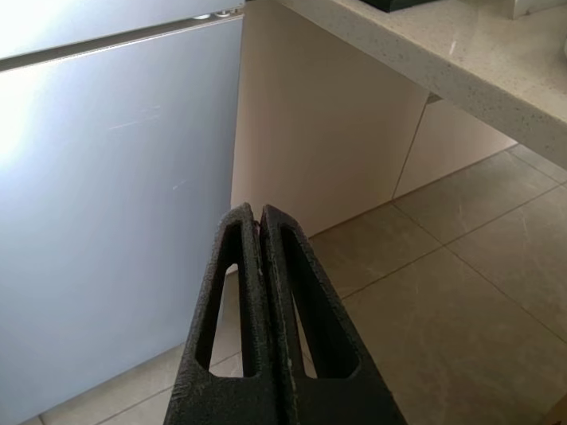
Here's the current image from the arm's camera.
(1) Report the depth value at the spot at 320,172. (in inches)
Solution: 50.4 in
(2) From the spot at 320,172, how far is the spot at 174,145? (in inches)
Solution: 20.4 in
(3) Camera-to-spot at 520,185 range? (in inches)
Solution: 72.4 in
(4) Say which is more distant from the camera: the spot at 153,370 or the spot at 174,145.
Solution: the spot at 153,370
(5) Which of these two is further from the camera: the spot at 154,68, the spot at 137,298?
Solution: the spot at 137,298
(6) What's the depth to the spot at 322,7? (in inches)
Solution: 27.6 in
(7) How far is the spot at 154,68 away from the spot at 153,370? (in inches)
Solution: 29.3 in
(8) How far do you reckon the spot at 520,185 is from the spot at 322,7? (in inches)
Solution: 53.4 in
